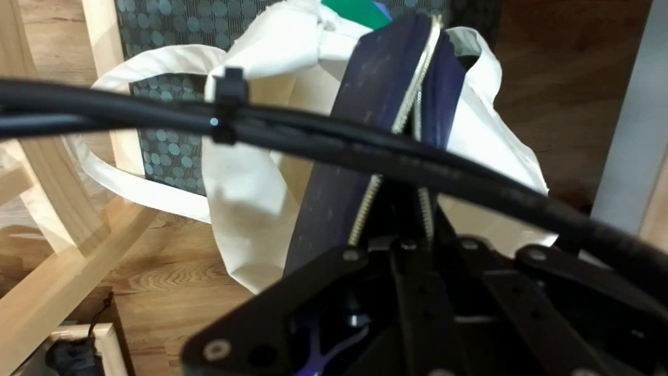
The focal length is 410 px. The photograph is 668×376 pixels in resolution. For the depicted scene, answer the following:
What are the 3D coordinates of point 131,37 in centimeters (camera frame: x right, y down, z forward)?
(-21.5, -16.0, 44.4)

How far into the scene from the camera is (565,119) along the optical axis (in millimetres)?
998

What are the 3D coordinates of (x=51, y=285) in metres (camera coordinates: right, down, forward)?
(-0.268, 0.092, 0.397)

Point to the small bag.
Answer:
(373, 72)

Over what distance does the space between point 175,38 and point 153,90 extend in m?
0.066

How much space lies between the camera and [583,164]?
105.0 centimetres

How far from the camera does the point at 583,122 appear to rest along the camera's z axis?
1004 millimetres

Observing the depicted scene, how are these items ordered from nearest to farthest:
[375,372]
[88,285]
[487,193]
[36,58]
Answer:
[375,372], [487,193], [88,285], [36,58]

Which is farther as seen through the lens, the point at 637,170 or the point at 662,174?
the point at 637,170

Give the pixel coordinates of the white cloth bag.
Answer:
(241,212)

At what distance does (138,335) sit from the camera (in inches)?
47.65

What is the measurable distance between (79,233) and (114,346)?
78.3 centimetres

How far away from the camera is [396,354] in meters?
0.085

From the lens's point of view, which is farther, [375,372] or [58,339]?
[58,339]

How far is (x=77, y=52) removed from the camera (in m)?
0.893

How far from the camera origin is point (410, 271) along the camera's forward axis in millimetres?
108

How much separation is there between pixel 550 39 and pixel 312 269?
1.018 meters

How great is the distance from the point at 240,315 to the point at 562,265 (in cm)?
8.8

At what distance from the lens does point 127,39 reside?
0.449 metres
